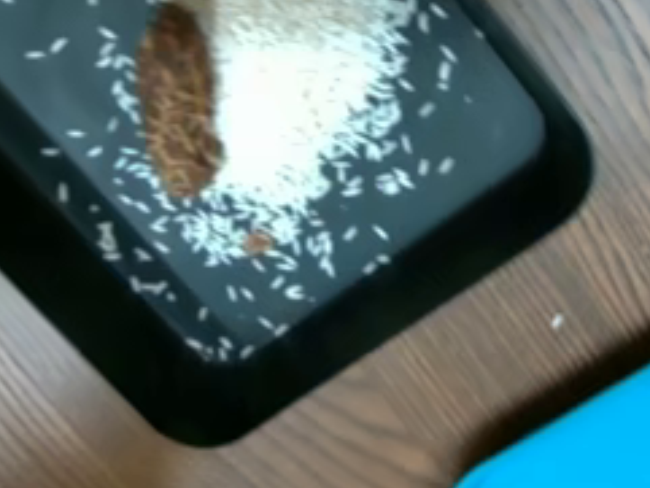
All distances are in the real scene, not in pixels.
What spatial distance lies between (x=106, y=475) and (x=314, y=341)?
0.120m

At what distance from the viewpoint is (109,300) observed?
342 mm

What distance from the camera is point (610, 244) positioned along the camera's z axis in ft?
1.056

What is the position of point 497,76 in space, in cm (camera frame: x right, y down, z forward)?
(5.9, -5.8, 29.7)

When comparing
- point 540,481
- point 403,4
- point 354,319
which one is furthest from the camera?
point 540,481

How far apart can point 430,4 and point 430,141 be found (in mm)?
49

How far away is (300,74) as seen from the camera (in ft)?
0.986

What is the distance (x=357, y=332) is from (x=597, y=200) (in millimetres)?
99

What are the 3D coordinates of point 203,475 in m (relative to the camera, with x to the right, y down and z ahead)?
(-0.052, 0.097, 0.383)

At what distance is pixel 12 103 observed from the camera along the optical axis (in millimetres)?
317

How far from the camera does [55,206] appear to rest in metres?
0.333

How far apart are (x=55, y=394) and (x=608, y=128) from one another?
24.5 centimetres

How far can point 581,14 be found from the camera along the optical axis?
0.288 meters

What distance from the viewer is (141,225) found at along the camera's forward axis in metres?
0.334

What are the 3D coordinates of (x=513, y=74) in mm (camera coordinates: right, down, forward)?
(65, -59, 297)

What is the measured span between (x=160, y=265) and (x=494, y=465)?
0.508ft

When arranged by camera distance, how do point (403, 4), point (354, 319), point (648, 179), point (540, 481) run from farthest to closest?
point (540, 481), point (354, 319), point (648, 179), point (403, 4)

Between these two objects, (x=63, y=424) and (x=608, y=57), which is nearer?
(x=608, y=57)

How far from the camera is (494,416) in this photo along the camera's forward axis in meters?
0.358

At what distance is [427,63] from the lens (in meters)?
0.297

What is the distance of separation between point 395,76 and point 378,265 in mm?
74

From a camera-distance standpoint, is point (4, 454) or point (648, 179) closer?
point (648, 179)
